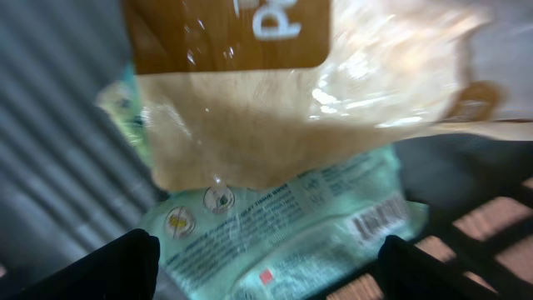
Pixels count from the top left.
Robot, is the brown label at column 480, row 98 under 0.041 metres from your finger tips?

nope

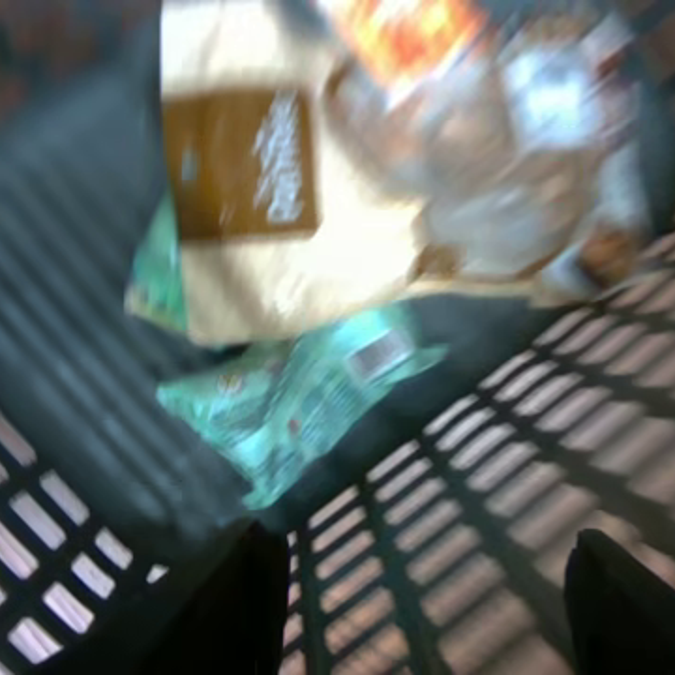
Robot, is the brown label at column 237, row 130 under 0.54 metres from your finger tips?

yep

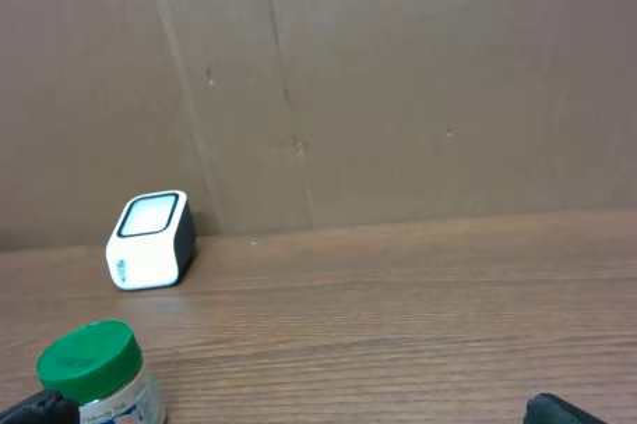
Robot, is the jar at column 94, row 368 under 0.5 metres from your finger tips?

yep

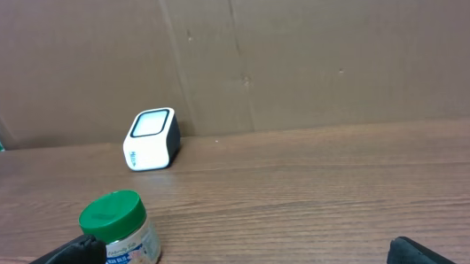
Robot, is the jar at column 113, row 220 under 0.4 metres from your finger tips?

yep

